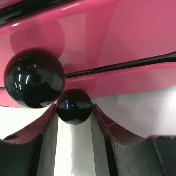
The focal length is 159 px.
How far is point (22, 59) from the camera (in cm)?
7.3
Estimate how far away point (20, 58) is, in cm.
7.4
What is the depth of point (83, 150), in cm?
15.1
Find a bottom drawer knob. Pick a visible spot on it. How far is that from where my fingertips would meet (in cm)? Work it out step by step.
Where the fingertips would meet: pixel (74, 106), depth ≈ 15.0 cm
Bottom drawer knob: pixel (74, 104), depth ≈ 12.1 cm
Ahead = object depth - fingertip depth = 12.1 - 15.0 = -2.9 cm
Right of the fingertips ≈ 0.0 cm
Down from the fingertips ≈ -0.5 cm
Total distance = sqrt(ahead^2 + right^2 + down^2) = sqrt((-2.9)^2 + 0.0^2 + (-0.5)^2) = 2.9 cm
